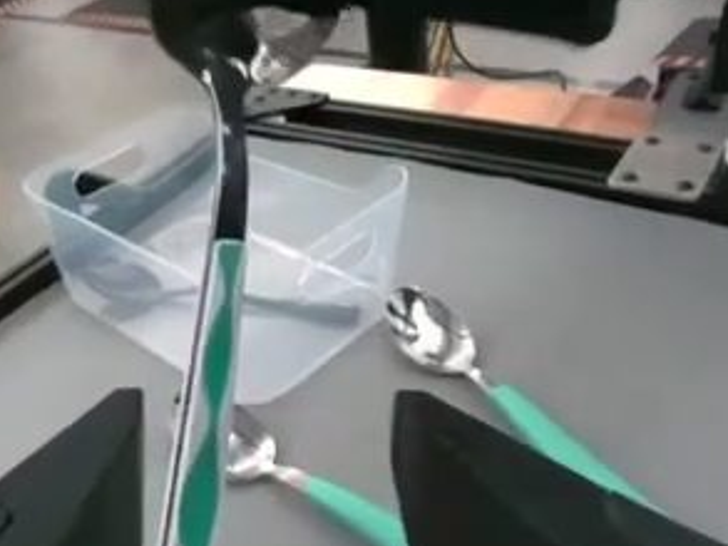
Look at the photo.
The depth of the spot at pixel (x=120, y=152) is 20.4 inches.
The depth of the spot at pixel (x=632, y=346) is 17.0 inches.
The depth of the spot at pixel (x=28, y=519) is 2.5 inches.
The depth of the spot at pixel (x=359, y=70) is 29.2 inches.
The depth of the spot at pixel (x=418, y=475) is 3.8 inches.
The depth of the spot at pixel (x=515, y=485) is 3.2 inches.
